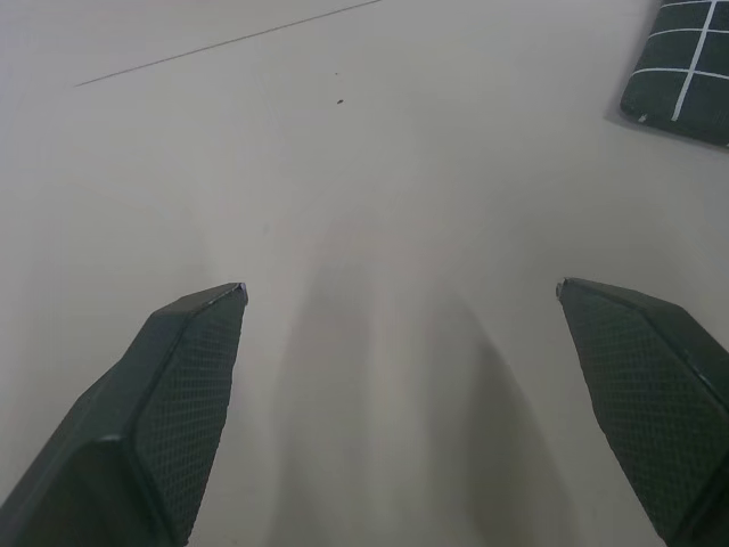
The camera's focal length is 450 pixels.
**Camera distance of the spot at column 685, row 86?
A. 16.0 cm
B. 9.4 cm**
A

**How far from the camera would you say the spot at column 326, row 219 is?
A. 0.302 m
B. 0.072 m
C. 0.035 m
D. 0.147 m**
D

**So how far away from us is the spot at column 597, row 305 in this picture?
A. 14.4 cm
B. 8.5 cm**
B

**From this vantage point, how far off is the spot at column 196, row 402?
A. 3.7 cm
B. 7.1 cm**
B

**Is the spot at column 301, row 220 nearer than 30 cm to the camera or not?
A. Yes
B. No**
A

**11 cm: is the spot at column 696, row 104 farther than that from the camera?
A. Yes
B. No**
A

